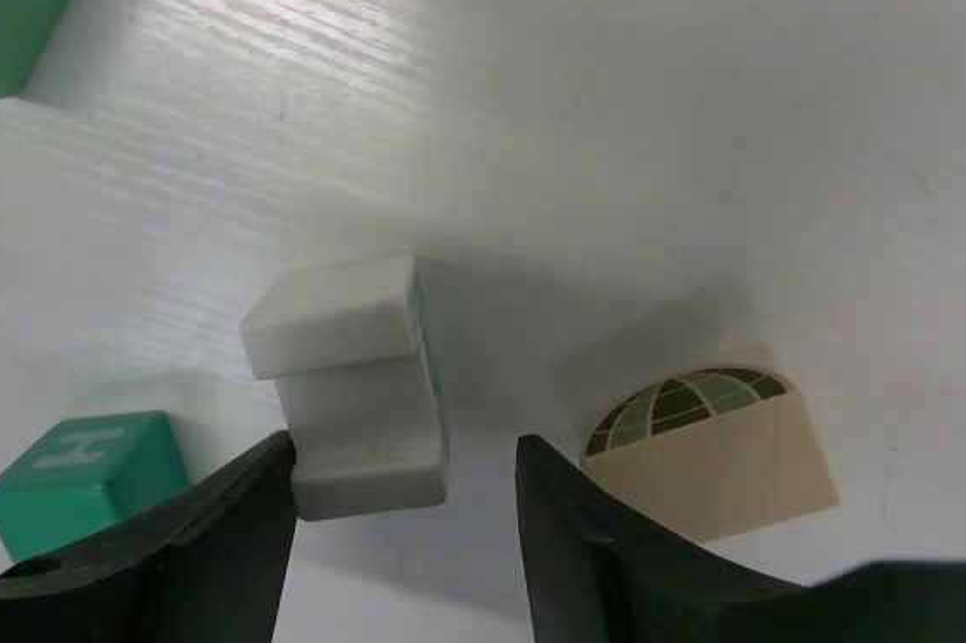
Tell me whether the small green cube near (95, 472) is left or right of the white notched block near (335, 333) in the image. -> left
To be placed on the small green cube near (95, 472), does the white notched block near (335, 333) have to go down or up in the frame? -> down
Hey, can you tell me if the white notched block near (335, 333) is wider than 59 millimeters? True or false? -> false
